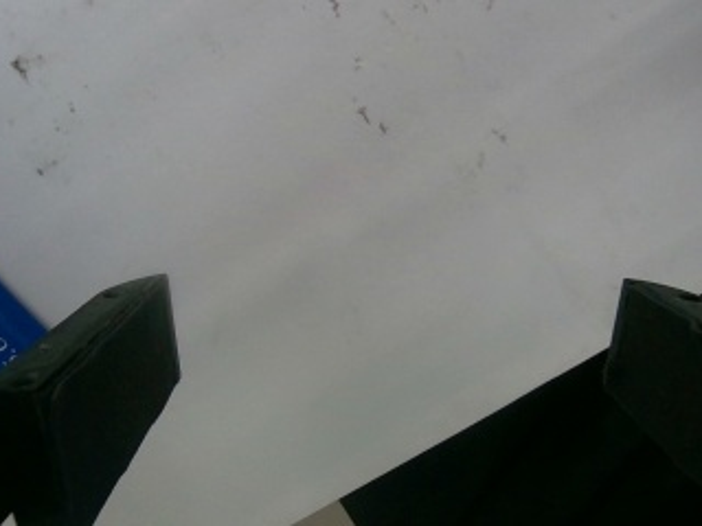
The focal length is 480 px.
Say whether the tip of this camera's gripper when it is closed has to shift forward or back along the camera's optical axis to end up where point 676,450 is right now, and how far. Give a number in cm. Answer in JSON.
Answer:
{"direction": "back", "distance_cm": 3.6}

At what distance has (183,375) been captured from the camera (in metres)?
0.239

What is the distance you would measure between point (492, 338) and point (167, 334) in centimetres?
18.1

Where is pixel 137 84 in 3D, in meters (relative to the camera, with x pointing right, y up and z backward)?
(-0.090, 0.075, -0.198)

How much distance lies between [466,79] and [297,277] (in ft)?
0.378

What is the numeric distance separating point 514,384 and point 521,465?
0.106 metres

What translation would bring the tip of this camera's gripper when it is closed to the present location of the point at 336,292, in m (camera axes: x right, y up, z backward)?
(-0.015, -0.007, -0.115)

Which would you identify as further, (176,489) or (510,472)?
(510,472)

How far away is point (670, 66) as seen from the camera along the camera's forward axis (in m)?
0.205

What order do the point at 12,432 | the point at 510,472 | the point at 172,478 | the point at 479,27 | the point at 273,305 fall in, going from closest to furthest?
the point at 12,432, the point at 479,27, the point at 273,305, the point at 172,478, the point at 510,472

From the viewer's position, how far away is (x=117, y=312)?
79 millimetres

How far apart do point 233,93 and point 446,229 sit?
112 mm

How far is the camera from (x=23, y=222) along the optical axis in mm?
213

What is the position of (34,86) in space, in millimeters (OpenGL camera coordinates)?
(-134, 74, -197)

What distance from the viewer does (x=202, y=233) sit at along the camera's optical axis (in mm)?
218

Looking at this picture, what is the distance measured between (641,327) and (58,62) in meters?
0.226

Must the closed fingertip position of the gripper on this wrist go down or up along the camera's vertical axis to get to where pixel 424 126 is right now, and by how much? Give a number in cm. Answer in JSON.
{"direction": "up", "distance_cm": 6.7}

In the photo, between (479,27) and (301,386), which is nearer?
(479,27)

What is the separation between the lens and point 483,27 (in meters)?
0.198

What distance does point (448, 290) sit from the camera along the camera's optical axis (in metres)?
0.231

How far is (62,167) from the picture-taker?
0.679ft

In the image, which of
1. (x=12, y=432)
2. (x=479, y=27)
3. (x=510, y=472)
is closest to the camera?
(x=12, y=432)

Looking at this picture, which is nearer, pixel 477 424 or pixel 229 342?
pixel 229 342

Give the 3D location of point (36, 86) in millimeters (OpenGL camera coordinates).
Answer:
(-133, 74, -197)

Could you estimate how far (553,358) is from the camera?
0.244 m

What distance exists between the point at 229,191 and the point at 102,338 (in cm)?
14.9

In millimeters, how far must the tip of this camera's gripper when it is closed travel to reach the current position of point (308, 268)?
115
